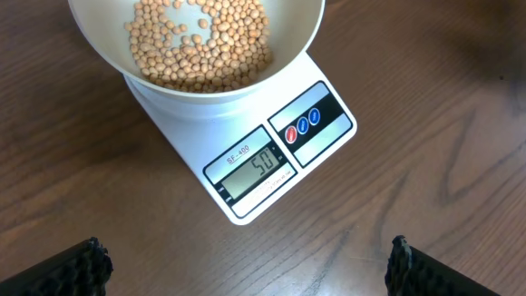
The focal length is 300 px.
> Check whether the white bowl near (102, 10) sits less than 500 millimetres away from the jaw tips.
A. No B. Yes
B
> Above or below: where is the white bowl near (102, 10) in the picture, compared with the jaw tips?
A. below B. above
B
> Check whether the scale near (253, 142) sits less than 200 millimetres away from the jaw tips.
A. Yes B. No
A
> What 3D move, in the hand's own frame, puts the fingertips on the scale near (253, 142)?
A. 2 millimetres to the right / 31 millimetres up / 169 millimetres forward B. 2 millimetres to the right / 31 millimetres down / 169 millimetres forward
B
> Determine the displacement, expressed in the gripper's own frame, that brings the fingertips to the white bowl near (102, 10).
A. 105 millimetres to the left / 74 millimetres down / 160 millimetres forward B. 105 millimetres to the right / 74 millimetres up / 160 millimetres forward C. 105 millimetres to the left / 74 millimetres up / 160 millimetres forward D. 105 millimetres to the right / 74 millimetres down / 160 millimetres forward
C
